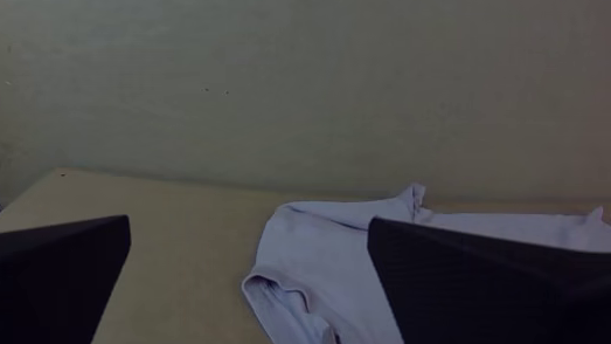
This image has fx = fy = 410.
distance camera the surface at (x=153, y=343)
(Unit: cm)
24.4 centimetres.
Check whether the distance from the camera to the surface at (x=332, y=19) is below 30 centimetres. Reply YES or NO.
NO.
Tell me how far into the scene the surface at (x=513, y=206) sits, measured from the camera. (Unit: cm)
64.0 centimetres.
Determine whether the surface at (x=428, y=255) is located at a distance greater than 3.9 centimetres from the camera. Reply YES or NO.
YES.
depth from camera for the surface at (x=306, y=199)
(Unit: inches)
22.6 inches.
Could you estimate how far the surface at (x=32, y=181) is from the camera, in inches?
21.3 inches.
